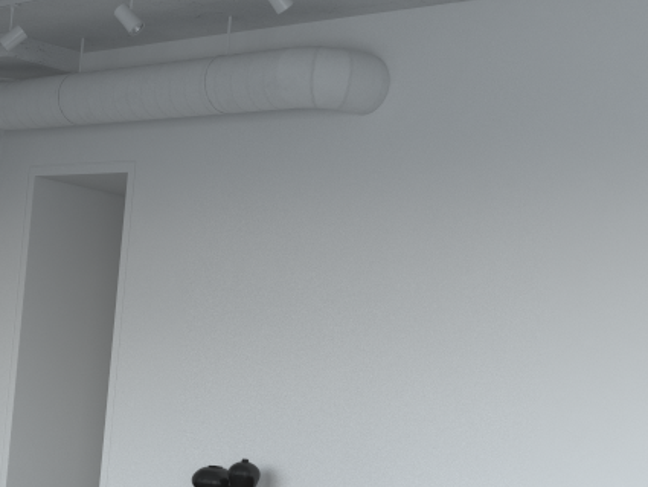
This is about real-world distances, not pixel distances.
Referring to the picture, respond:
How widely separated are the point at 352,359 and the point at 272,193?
1.10 metres

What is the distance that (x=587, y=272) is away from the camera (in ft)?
20.0

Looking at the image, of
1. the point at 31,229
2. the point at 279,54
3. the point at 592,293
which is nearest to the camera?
the point at 592,293

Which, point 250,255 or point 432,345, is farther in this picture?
point 250,255

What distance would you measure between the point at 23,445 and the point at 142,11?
3108 millimetres

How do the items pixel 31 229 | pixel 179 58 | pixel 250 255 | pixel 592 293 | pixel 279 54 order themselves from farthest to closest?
pixel 31 229, pixel 179 58, pixel 250 255, pixel 279 54, pixel 592 293

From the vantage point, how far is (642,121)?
6025mm

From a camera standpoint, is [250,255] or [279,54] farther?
[250,255]

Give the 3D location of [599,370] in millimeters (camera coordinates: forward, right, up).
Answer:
(6008, 1218, -561)

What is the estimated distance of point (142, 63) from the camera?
27.2 ft

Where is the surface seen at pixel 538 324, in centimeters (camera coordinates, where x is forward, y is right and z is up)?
(624, 99, -37)

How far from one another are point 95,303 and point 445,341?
3487 mm

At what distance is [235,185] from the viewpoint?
25.1 feet

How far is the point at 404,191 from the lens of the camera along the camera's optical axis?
6846mm

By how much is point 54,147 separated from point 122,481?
2269mm

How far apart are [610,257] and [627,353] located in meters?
0.43

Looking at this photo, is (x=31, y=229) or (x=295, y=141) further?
(x=31, y=229)

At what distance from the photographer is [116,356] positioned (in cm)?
816

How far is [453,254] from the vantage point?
6.60 meters

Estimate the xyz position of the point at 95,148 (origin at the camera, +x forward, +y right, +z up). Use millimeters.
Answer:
(8506, -1441, 594)

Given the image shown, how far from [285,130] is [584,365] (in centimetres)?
226

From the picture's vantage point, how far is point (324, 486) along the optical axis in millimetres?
6961

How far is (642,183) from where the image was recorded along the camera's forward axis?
599cm
